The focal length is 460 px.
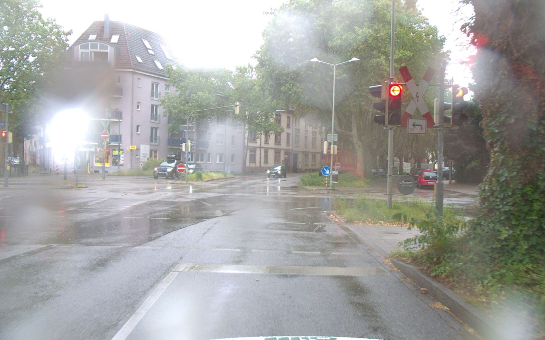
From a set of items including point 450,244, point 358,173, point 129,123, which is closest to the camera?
point 450,244

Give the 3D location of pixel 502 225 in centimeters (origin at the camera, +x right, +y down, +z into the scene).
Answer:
(279, 69, 568)

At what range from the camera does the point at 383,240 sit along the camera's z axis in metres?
9.35

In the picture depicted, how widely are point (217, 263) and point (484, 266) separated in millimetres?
3702

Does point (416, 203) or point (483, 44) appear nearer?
point (483, 44)

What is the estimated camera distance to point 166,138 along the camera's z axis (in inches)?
2386

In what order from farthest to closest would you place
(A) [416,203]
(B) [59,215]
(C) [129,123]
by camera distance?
(C) [129,123]
(A) [416,203]
(B) [59,215]

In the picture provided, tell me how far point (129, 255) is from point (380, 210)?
8.21 m

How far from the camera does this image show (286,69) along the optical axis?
36642 mm

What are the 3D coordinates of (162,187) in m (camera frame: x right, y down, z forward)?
(-8.06, 1.40, 32.18)

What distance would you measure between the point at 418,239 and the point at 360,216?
5771mm

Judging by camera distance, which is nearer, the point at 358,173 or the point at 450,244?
the point at 450,244

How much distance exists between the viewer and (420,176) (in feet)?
127

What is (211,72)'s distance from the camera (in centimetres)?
5733

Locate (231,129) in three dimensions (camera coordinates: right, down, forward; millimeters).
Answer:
(-7279, -5782, 72660)

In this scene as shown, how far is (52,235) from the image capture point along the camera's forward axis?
905 centimetres

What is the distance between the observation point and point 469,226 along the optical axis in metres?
6.23

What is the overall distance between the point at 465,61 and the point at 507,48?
0.77 m

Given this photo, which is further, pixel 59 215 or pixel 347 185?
pixel 347 185

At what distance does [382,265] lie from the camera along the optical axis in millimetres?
7027

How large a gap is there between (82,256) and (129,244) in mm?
1114

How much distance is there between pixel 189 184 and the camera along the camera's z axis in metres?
31.8

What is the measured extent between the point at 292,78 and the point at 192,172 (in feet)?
35.9
